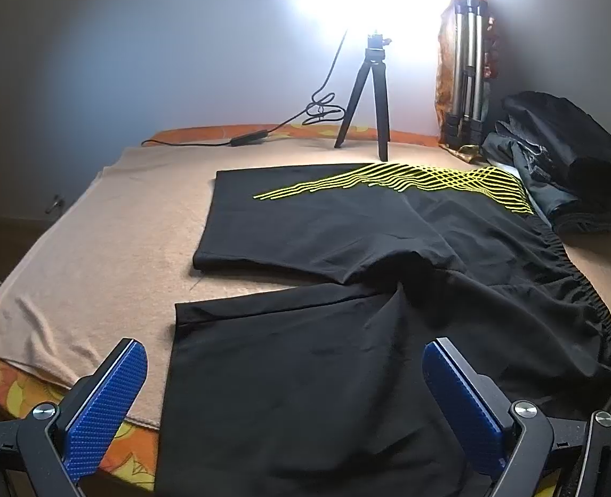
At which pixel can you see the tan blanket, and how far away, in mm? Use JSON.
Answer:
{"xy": [89, 230], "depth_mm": 383}

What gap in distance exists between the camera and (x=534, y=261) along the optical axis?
30.6 centimetres

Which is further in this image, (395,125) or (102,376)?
(395,125)

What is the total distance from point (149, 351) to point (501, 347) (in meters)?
0.300

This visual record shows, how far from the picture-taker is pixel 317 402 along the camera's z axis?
213 mm

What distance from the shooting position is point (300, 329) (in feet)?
0.857

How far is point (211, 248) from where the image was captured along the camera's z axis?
0.339 metres

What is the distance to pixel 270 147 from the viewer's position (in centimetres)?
55.3

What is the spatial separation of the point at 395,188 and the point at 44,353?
0.460 m

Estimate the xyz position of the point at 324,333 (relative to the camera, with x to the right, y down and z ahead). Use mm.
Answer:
(16, 68, 258)

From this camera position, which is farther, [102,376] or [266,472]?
[266,472]

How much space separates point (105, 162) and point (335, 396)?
867 millimetres

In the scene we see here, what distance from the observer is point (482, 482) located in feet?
0.522

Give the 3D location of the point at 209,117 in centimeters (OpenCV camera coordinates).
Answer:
(-20.7, -28.7, 65.8)

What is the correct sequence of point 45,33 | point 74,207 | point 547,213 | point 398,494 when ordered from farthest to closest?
point 45,33
point 74,207
point 547,213
point 398,494

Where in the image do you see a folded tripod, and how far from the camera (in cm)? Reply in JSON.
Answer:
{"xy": [468, 70], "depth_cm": 46.3}

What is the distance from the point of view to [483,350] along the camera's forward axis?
237 mm

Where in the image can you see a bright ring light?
(375,55)

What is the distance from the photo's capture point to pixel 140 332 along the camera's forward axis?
0.263 m

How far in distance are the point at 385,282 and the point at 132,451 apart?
252mm
